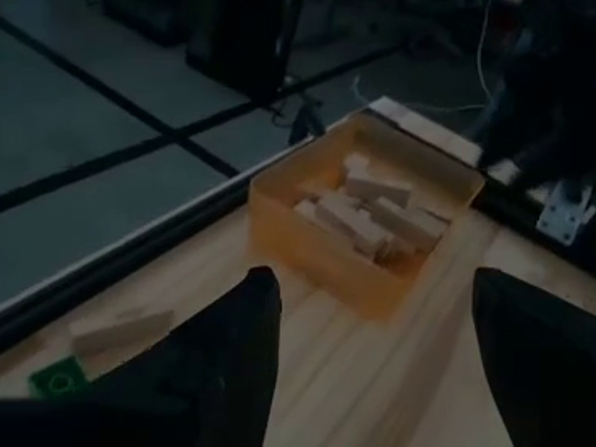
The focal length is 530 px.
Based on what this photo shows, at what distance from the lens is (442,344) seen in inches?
19.58

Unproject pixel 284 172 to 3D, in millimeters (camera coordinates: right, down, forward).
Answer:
(-14, -55, 569)

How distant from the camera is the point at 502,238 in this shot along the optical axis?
25.68 inches

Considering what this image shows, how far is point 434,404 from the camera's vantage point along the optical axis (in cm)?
44.3

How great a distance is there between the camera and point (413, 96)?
9.886 ft

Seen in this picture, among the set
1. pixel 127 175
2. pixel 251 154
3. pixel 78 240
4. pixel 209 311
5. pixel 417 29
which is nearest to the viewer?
pixel 209 311

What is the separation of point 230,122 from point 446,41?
2.052 m

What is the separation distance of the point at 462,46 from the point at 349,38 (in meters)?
0.812

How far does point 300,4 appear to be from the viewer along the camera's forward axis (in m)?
2.401

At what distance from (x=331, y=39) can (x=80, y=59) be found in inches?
63.08

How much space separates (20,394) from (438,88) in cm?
314.3

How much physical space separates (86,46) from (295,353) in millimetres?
2491

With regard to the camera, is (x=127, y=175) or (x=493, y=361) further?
(x=127, y=175)

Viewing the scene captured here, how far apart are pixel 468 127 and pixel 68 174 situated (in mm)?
2062

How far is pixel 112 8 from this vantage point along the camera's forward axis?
9.108ft

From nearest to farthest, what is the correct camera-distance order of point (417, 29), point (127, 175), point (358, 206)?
point (358, 206)
point (127, 175)
point (417, 29)

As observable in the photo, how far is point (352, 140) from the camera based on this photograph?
0.685 metres

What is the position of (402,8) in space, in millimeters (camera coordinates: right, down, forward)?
(793, -1626, 3865)

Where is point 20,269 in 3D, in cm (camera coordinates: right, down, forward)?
(-75.0, 12.4, 147.7)

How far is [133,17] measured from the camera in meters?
2.726

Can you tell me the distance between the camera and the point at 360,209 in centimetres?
57.9

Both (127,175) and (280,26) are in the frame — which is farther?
(280,26)

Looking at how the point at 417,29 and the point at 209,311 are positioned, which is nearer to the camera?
the point at 209,311
